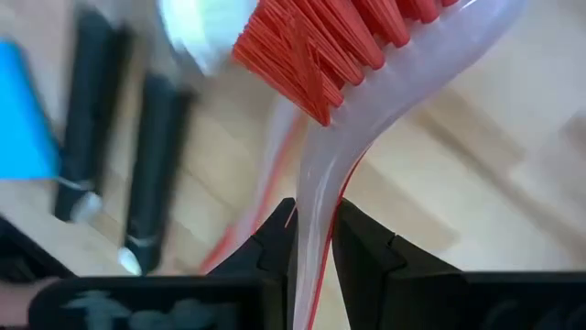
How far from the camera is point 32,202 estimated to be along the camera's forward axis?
0.272 metres

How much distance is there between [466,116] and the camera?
0.506ft

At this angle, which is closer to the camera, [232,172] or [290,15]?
[290,15]

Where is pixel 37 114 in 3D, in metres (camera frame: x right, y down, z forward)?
(-0.197, -0.040, 0.228)

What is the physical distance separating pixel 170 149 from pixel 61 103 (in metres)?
0.111

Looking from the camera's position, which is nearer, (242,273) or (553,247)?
(242,273)

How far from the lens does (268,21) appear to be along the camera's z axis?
0.081m

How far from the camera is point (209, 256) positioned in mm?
231

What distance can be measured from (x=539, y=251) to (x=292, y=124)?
0.157 m

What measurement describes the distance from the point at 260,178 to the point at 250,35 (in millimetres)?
125

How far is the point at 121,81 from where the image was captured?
0.667 feet

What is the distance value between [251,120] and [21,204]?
255mm

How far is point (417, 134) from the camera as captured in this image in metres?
0.163

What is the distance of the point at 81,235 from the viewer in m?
0.265

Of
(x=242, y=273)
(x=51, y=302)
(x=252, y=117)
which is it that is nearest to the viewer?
(x=51, y=302)

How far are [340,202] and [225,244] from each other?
14.6 cm

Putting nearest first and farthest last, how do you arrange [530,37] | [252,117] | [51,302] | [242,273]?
[51,302]
[242,273]
[530,37]
[252,117]

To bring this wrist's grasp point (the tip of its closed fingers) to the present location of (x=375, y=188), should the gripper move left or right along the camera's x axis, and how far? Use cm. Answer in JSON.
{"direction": "right", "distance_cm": 3.9}

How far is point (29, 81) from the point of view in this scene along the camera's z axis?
22.4 cm

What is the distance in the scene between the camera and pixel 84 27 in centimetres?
18.1

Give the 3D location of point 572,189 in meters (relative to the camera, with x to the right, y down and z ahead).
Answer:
(0.144, 0.012, 0.152)

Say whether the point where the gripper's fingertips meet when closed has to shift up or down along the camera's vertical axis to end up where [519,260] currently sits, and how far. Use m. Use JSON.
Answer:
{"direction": "down", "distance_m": 0.036}

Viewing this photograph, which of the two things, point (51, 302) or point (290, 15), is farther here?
point (290, 15)

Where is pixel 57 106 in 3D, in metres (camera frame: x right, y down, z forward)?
(-0.181, -0.046, 0.227)

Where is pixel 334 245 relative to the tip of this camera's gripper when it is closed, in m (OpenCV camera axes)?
(0.003, 0.008, -0.010)

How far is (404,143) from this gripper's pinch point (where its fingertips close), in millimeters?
84

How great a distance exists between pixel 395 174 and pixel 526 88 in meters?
0.075
